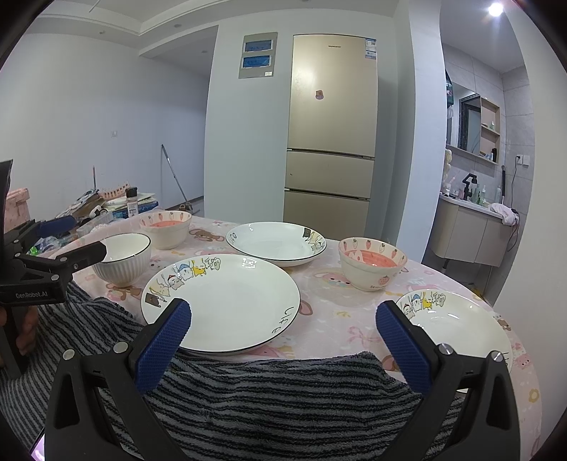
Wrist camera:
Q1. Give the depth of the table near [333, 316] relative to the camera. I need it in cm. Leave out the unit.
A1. 27.5

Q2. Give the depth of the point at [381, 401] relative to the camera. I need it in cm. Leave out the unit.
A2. 11.6

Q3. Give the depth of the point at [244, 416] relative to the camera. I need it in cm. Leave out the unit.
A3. 10.3

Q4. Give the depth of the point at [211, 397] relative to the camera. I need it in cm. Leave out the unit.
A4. 12.3

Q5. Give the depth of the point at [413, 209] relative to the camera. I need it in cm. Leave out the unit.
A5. 124.1

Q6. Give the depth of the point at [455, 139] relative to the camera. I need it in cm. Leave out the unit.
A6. 137.1

